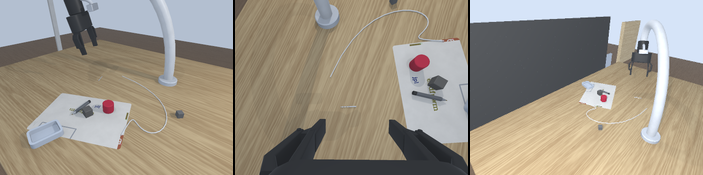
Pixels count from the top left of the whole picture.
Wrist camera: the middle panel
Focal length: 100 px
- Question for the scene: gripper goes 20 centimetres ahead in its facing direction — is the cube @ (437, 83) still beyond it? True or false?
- False
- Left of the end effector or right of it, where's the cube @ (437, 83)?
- Right
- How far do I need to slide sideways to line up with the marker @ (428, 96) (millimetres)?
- Right 216 millimetres
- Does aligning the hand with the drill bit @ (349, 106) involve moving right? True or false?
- False
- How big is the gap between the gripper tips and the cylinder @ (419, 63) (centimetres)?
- Approximately 26 centimetres
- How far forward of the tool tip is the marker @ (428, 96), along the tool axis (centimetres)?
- Approximately 14 centimetres
